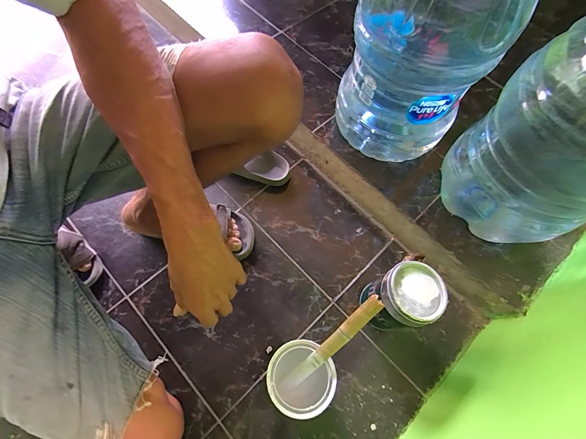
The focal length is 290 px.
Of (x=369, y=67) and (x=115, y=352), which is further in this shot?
(x=369, y=67)

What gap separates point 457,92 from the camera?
488 millimetres

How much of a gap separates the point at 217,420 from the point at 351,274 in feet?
1.241

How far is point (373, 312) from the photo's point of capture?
411mm

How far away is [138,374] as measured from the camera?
0.434 metres

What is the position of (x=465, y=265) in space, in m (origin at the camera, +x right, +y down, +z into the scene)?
(0.338, 0.090, 0.575)

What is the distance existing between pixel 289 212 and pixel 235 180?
0.518ft

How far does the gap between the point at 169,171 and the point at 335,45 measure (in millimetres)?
743

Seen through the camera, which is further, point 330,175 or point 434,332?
point 330,175

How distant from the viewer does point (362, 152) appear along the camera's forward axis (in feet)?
2.113

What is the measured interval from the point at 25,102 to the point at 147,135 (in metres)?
0.219

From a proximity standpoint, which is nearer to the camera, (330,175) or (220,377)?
(220,377)

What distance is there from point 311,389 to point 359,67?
23.21 inches

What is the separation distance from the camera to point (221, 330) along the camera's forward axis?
0.586 m

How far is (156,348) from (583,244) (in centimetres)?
86.0

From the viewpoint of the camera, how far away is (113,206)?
2.233 feet

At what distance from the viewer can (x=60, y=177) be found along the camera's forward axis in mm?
354

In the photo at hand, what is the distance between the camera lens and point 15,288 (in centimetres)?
33.9

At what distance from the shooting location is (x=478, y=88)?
0.763 m

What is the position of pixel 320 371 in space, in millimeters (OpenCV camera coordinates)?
(51, 278, 537)

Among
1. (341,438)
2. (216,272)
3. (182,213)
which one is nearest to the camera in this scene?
(182,213)

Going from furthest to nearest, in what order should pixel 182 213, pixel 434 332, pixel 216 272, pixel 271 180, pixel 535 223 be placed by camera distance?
pixel 271 180, pixel 434 332, pixel 535 223, pixel 216 272, pixel 182 213

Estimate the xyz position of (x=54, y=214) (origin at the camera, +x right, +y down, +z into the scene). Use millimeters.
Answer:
(-304, -7, 373)
